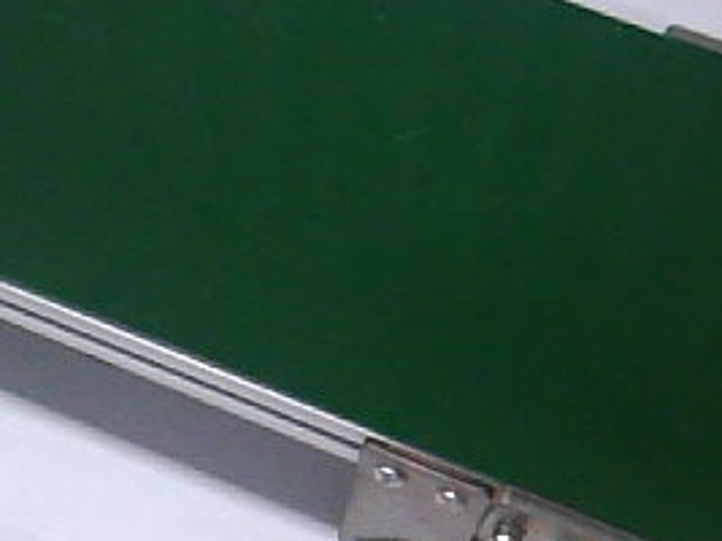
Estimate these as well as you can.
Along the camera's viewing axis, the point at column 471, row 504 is 32 cm out.
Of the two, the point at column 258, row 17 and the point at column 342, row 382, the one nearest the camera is the point at column 342, row 382.
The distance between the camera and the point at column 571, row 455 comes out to 32 cm.
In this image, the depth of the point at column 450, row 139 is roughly 36 cm.
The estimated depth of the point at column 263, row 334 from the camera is 33 cm.
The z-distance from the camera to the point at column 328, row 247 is 34 cm.
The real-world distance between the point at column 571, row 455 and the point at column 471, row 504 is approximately 3 cm.
